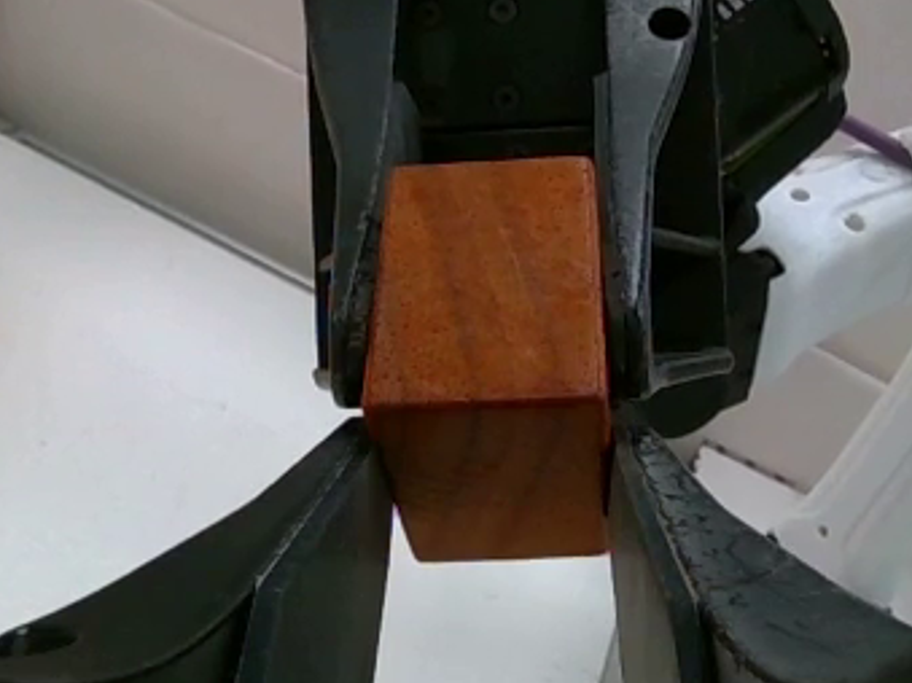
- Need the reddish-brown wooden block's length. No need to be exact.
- 6 centimetres
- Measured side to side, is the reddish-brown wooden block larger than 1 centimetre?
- yes
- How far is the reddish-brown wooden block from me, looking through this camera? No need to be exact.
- 13 centimetres
